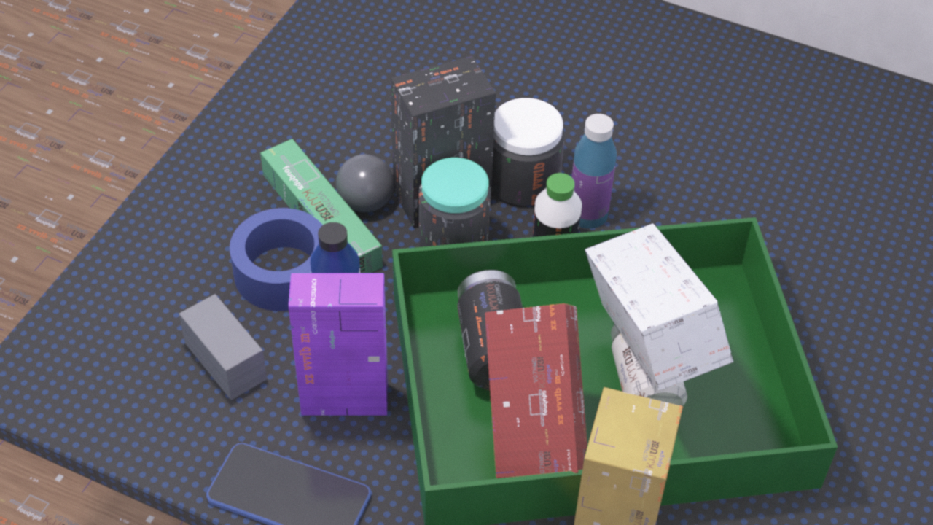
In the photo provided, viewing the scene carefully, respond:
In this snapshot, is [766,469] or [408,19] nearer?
[766,469]

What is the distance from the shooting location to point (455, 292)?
159.4 centimetres

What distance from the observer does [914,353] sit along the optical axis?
1.56 meters

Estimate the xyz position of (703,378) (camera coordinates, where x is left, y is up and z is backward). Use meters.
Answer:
(-0.251, -0.123, -1.526)

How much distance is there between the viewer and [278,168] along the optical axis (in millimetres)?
1662

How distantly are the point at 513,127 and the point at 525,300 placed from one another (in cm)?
19.8

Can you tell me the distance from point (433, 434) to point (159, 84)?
4.984 ft

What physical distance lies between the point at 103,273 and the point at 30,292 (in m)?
0.91

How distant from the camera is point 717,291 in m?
1.60

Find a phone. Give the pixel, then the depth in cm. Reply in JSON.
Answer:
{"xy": [285, 491], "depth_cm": 142.0}

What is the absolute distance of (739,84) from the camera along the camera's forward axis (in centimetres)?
182.8

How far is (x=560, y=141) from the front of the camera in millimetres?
1639

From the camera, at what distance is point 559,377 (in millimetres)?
1379

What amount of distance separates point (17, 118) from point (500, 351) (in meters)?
1.62

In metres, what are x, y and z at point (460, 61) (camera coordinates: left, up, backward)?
(0.007, 0.220, -1.578)

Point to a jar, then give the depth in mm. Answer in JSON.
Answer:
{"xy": [453, 203], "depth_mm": 1538}

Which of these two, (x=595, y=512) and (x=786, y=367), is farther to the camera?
(x=786, y=367)

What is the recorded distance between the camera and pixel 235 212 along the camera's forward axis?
166.9 centimetres

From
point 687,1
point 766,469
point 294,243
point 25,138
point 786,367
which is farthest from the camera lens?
point 25,138
